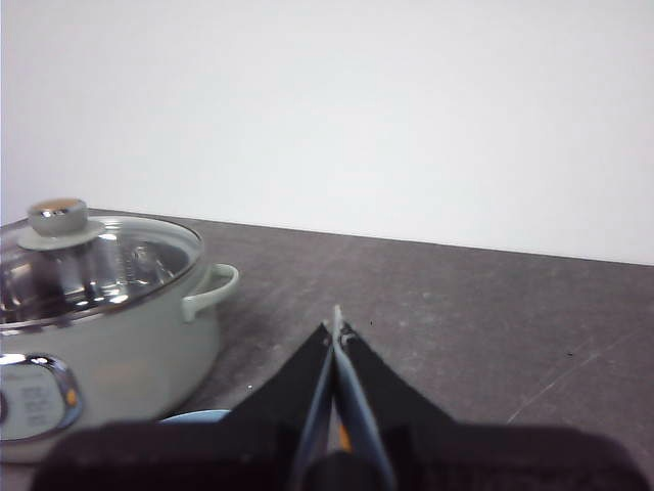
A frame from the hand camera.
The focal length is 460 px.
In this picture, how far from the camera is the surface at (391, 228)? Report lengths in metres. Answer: 0.844 m
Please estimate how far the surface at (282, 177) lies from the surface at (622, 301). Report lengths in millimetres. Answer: 580 mm
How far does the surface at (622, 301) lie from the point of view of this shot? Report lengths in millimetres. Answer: 623 mm
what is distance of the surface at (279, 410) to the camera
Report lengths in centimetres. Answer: 8.2 cm
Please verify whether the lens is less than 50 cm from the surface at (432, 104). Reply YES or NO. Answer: NO
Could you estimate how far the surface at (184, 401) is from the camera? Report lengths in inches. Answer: 16.8 in
